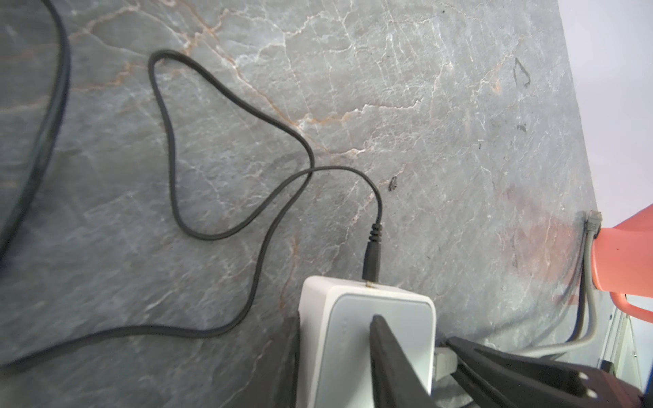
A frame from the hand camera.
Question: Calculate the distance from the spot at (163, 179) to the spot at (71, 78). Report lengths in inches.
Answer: around 1.5 in

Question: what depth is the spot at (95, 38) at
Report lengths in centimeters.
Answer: around 7.6 cm

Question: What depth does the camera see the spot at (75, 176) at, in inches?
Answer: around 2.8 in

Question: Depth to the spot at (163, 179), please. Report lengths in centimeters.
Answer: around 8.2 cm

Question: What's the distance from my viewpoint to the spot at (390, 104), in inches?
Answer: around 5.8 in

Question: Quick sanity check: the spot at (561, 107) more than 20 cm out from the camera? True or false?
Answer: true

